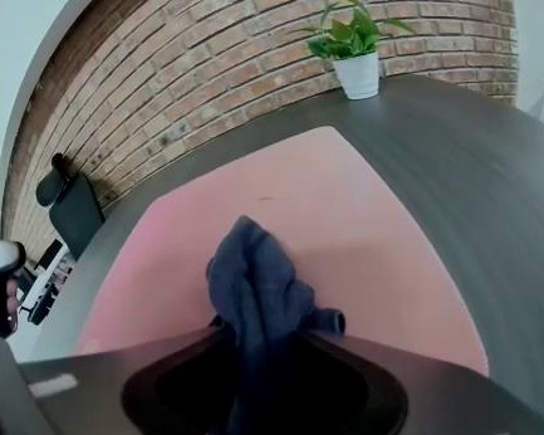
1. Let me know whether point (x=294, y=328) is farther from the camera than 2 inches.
yes
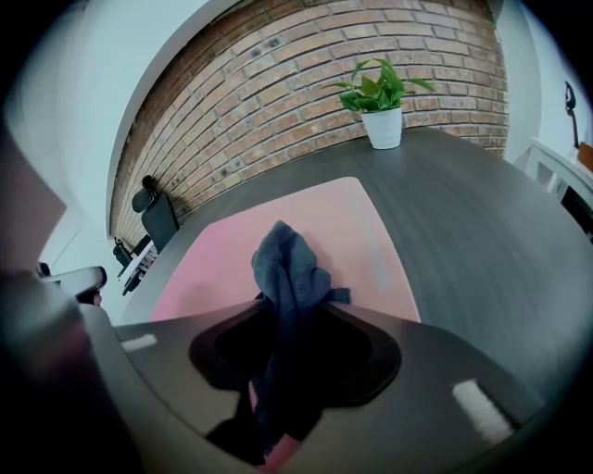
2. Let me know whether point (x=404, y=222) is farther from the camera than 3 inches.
yes
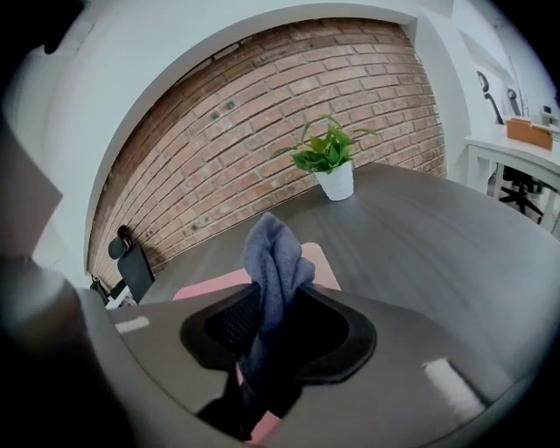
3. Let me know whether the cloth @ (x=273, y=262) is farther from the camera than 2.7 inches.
yes
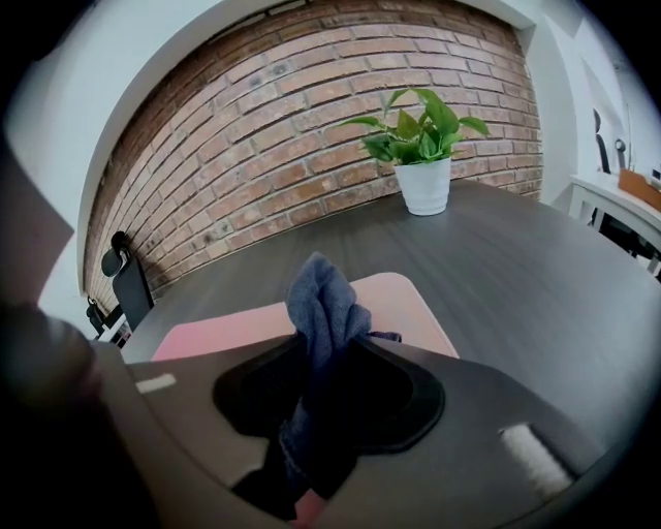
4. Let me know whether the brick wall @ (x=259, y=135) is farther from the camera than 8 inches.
yes
